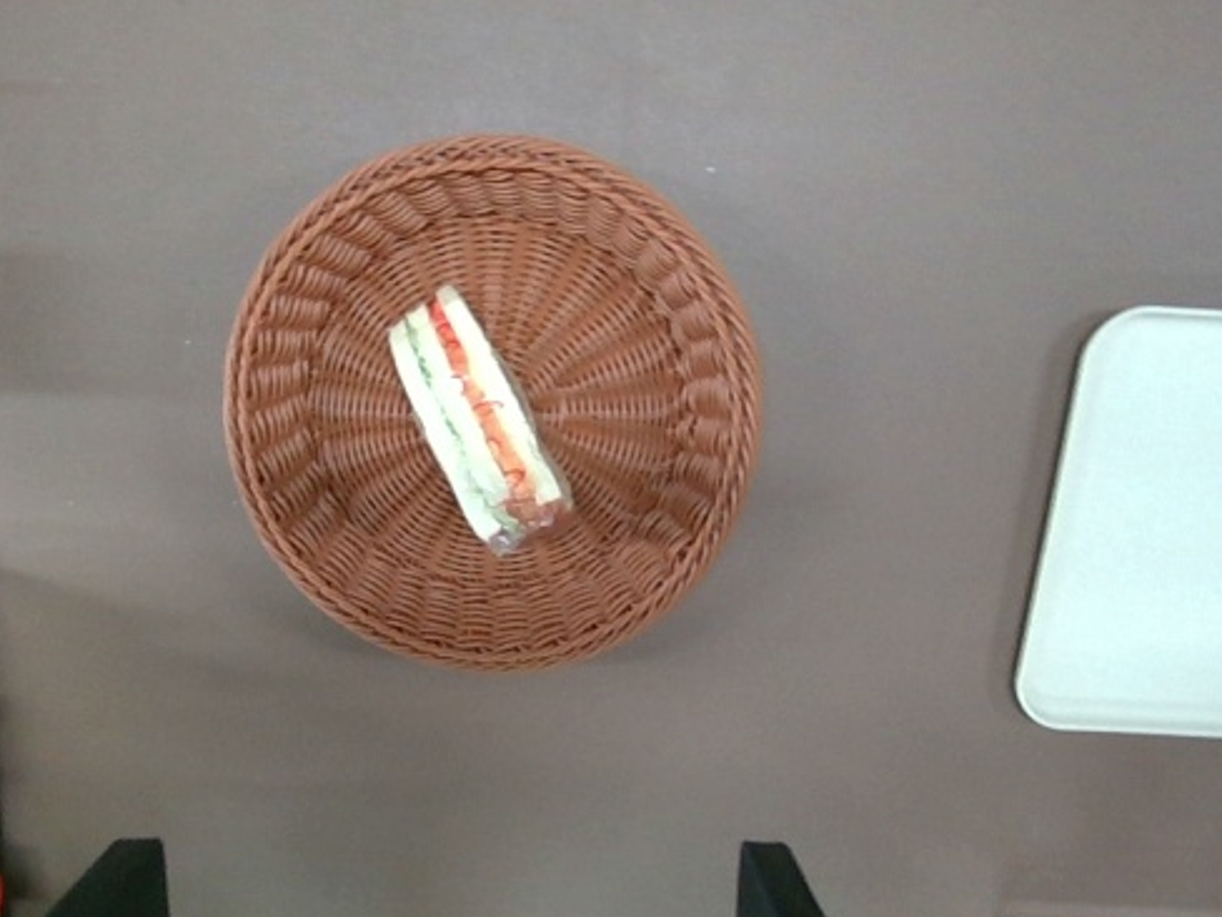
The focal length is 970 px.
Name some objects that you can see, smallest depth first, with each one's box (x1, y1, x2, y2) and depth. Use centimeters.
- plastic wrapped food: [388, 286, 571, 554], 49.2 cm
- brown wicker basket: [225, 135, 759, 669], 55.9 cm

